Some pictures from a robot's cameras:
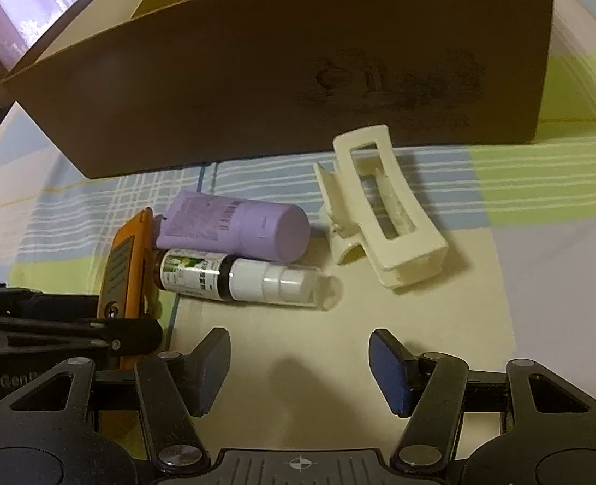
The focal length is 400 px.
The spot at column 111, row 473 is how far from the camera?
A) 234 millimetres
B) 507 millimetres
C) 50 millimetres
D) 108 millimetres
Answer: C
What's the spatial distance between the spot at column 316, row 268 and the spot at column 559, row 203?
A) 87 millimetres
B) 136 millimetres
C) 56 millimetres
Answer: B
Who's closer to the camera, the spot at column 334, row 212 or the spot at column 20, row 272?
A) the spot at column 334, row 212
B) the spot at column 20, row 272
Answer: A
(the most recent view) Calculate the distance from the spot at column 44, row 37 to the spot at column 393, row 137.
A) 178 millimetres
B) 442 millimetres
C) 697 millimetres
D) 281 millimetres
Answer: D
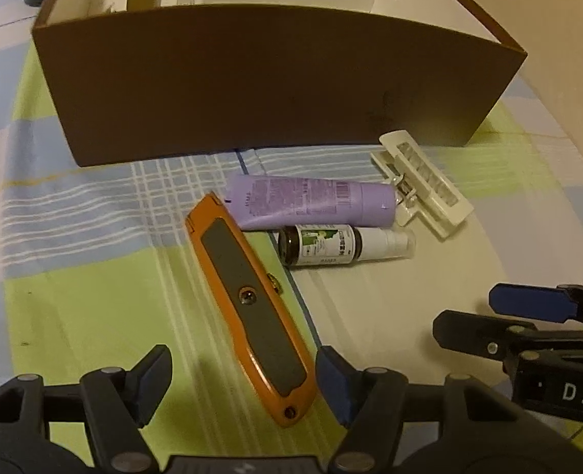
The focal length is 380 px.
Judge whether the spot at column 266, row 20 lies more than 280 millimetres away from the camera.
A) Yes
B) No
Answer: B
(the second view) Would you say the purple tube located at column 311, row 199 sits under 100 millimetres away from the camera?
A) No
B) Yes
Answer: A
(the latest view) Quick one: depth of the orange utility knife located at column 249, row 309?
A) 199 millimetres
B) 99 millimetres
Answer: A
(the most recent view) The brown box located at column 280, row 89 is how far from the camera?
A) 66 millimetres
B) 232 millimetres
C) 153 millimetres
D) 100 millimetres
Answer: B
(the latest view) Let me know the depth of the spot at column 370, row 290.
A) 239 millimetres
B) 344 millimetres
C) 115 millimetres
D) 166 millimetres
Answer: A
